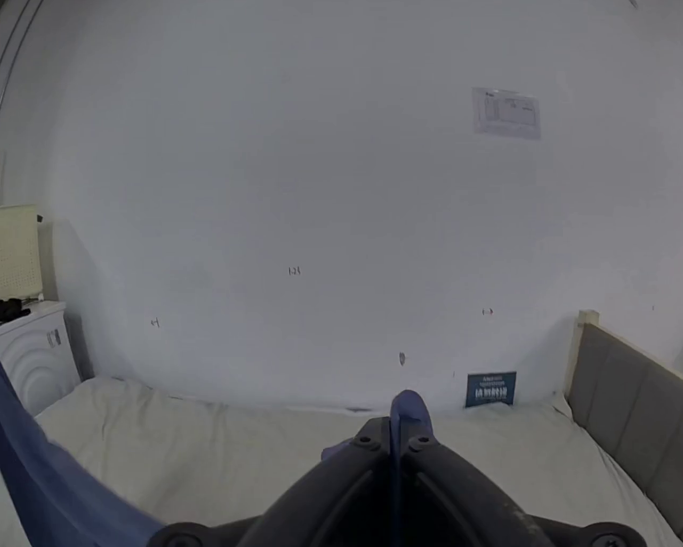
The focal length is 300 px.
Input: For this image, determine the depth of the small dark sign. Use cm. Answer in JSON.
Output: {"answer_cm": 88.0}
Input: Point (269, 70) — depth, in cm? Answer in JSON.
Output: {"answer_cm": 87.2}
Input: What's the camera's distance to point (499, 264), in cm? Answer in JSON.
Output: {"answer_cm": 82.9}
